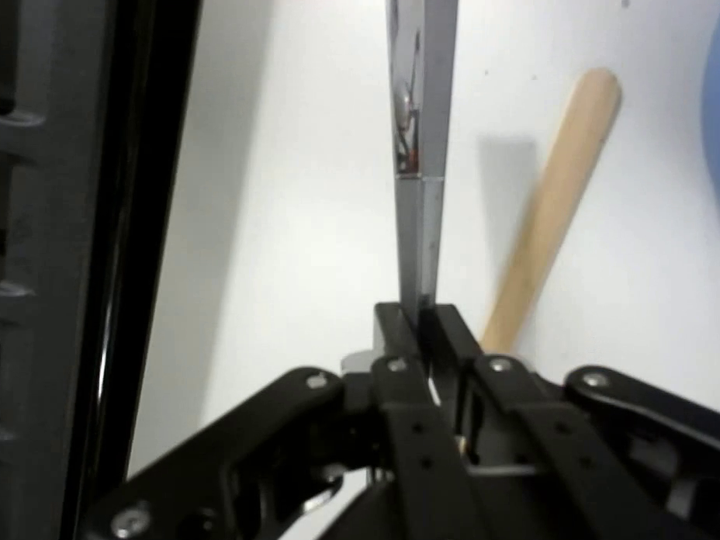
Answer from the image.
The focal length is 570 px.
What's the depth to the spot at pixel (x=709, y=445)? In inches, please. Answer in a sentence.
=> From where the picture was taken, the spot at pixel (x=709, y=445) is about 4.1 in away.
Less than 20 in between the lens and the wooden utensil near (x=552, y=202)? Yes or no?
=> Yes.
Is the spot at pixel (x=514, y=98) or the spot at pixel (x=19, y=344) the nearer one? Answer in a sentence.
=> In the comparison between the spot at pixel (x=514, y=98) and the spot at pixel (x=19, y=344), the closer to the camera is the spot at pixel (x=19, y=344).
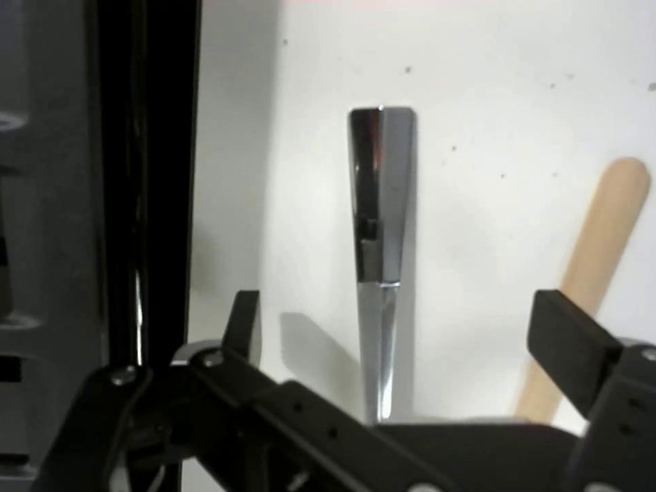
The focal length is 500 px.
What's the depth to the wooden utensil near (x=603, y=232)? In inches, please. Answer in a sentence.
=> From where the picture was taken, the wooden utensil near (x=603, y=232) is about 6.8 in away.
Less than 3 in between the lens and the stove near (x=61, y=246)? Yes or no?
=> No.
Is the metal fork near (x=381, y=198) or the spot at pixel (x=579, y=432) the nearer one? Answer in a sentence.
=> In the comparison between the metal fork near (x=381, y=198) and the spot at pixel (x=579, y=432), the closer to the camera is the metal fork near (x=381, y=198).
